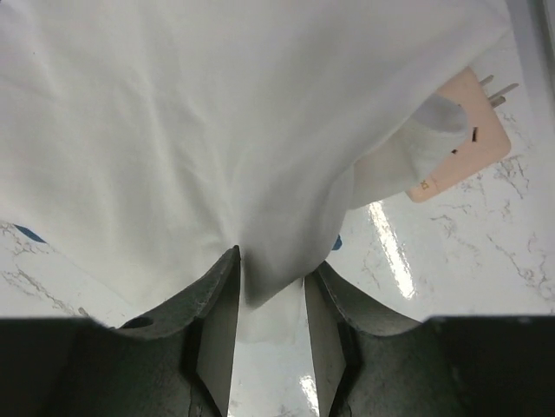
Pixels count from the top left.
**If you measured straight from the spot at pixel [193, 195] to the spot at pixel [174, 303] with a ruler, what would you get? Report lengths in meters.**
0.086 m

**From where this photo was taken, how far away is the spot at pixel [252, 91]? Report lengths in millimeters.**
144 mm

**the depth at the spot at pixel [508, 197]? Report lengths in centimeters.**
23.7 cm

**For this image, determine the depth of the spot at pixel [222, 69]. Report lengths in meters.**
0.147 m

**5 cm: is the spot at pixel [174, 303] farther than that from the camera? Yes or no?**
Yes

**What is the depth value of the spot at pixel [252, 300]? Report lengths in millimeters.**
152 mm

